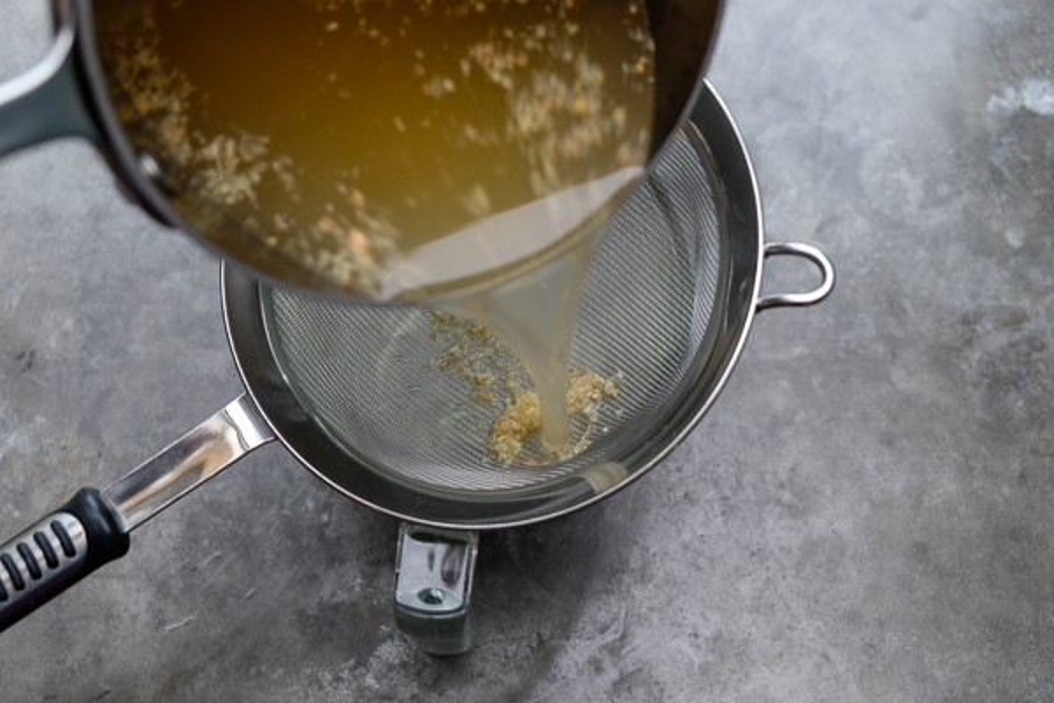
**Question:** Estimate the silver metal handle near column 188, row 463's real width, not how big it looks in the image. Measure in meters.
**Answer:** 0.018

**Question:** The silver metal handle near column 188, row 463 is how far from the camera in meters?
**Answer:** 0.478

**Question:** How long does the silver metal handle near column 188, row 463 measure from end to end in meters?
**Answer:** 0.065

